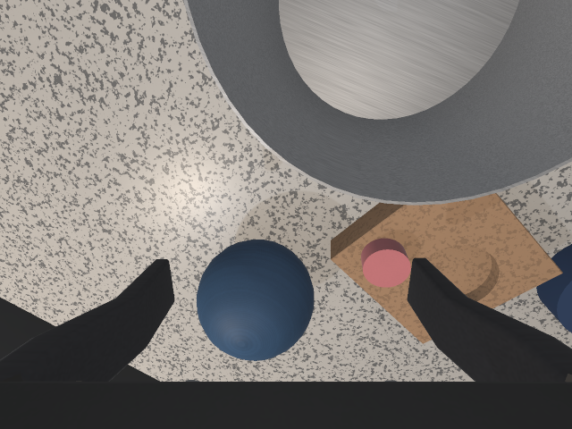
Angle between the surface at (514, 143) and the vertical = 10 degrees
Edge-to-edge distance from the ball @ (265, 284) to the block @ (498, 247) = 1.5 centimeters
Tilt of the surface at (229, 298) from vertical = 52 degrees
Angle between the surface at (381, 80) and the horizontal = 0 degrees
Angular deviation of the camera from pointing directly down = 27 degrees
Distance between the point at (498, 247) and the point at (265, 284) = 12.0 centimeters
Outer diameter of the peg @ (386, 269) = 2.4 centimeters
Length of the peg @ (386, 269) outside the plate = 1.1 centimeters
